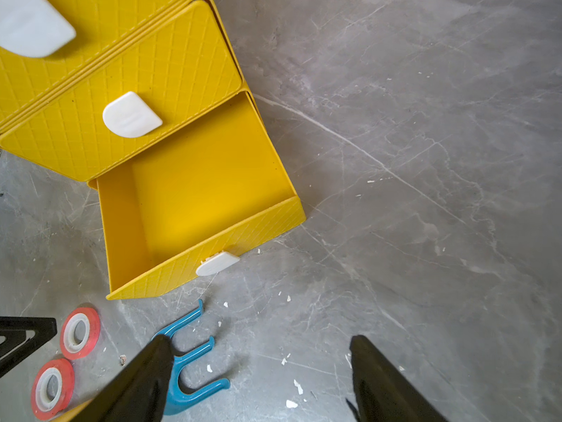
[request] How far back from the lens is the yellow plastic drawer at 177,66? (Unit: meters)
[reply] 0.176 m
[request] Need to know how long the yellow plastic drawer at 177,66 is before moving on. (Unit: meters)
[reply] 0.184 m
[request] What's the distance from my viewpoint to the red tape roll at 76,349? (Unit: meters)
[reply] 0.271 m
